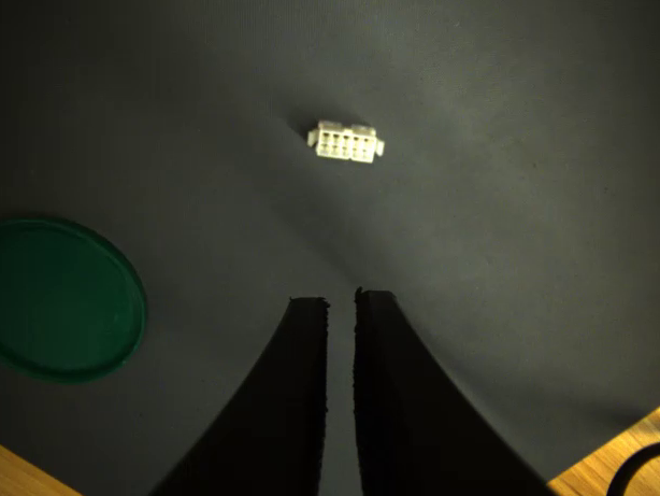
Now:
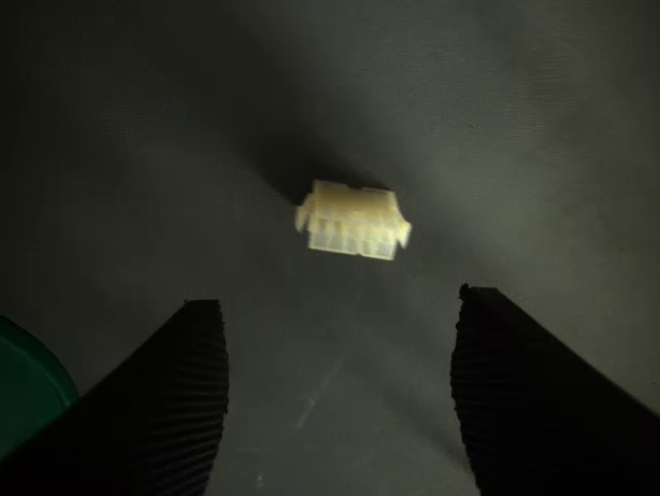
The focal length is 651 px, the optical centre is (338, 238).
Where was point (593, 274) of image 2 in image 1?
[516, 186]
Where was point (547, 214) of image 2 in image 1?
[478, 139]
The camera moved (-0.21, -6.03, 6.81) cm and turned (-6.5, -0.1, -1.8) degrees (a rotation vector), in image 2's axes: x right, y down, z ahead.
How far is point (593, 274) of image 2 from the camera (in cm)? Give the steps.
In image 1: (516, 186)
Lens distortion: small
Corrected for the turn = (516, 186) rotated by (6.5, 0.1, 1.8) degrees = (523, 116)
Disparity in y = 116 - 274 = -158 px
Pixels from centre = 116 - 238 = -122 px
Depth = (focal length * move down - pixels from centre * move ahead) / disparity = (651 * (-6.03) - (-122) * 6.81) / (-158) = (-3925.53 - (-830.82)) / (-158) = -3094.71 / (-158) = 19.6 cm
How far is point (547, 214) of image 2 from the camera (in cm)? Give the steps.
In image 1: (478, 139)
Lens distortion: small
Corrected for the turn = (478, 139) rotated by (6.5, 0.1, 1.8) degrees = (487, 66)
Disparity in y = 66 - 214 = -148 px
Pixels from centre = 66 - 238 = -172 px
Depth = (focal length * move down - pixels from centre * move ahead) / disparity = (651 * (-6.03) - (-172) * 6.81) / (-148) = (-3925.53 - (-1171.32)) / (-148) = -2754.21 / (-148) = 18.6 cm
